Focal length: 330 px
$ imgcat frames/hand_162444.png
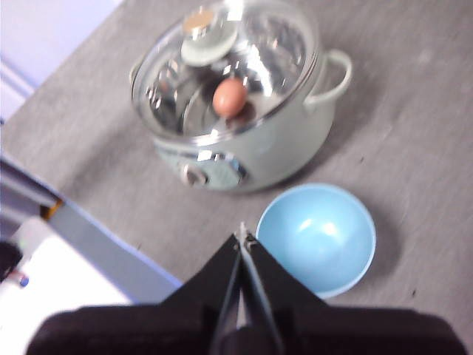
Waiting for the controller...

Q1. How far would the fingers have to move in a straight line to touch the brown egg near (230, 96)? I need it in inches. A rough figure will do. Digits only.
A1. 13

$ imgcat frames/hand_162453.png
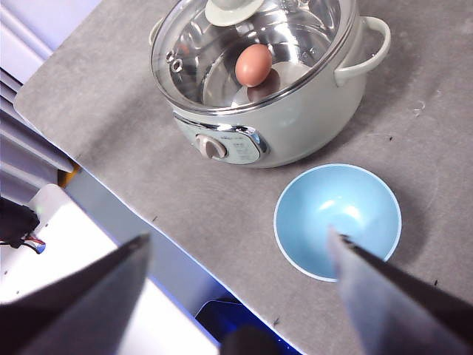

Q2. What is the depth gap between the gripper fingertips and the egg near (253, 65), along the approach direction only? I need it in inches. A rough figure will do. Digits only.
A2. 13

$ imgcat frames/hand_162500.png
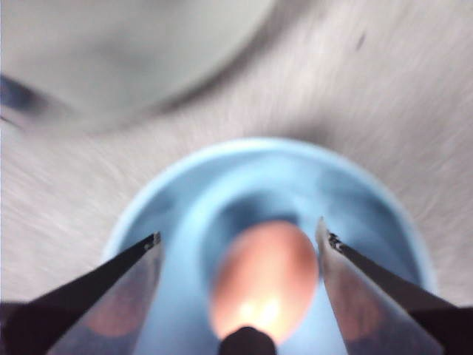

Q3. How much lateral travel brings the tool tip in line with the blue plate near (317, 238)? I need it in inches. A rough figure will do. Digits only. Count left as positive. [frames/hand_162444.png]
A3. -3

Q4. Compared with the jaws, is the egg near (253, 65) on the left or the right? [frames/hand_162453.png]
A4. right

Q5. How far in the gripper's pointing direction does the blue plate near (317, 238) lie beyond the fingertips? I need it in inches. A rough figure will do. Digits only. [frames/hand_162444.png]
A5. 9

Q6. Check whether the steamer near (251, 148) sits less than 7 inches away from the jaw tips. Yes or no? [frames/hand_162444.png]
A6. no

